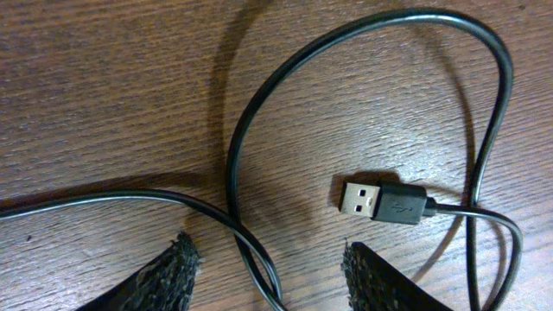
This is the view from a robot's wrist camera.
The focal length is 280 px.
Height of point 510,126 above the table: 0 mm.
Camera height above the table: 90 mm.
